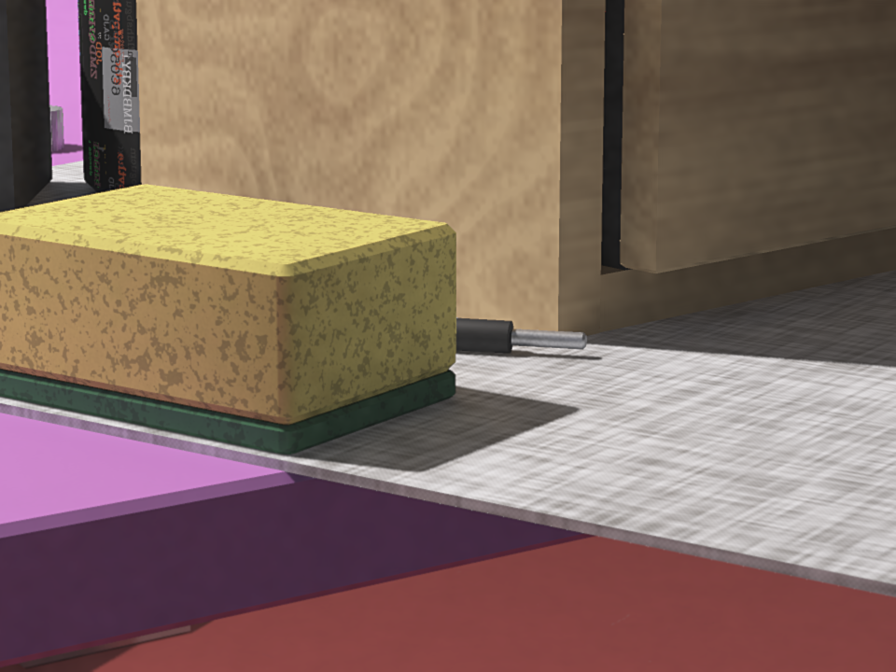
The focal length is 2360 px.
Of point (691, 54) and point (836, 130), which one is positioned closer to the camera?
point (691, 54)

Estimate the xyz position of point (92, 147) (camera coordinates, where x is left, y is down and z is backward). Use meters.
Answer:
(0.113, -0.060, -0.751)

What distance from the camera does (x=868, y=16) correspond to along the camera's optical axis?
0.61 metres

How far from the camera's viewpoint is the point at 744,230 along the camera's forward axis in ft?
1.94

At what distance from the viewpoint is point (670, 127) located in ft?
1.86

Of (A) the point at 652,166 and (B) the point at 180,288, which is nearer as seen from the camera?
(B) the point at 180,288

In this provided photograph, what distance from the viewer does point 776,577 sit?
10.007 ft

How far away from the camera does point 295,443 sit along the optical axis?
472 mm

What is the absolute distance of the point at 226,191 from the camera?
0.66 meters

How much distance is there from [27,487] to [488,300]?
161mm

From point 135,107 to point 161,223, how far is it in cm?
23.1

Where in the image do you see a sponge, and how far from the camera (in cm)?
[226,315], 47.3 cm

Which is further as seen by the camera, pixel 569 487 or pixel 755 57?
pixel 755 57

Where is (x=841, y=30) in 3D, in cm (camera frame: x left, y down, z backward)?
(-10.0, -7.8, -60.2)

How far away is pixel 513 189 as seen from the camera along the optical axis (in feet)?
1.88

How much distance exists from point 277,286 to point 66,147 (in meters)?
0.44

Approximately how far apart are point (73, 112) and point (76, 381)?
497mm

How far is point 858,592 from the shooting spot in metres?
2.99
